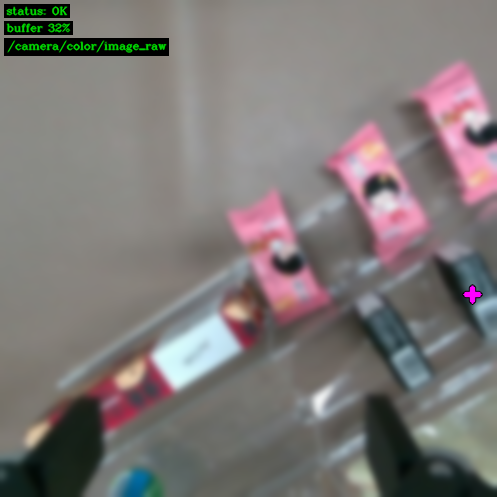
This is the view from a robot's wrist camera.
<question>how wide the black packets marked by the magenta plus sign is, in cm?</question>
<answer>3.5 centimetres</answer>
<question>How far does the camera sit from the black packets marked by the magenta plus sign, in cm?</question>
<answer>36.1 centimetres</answer>
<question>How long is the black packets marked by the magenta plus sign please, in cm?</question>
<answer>8.1 centimetres</answer>
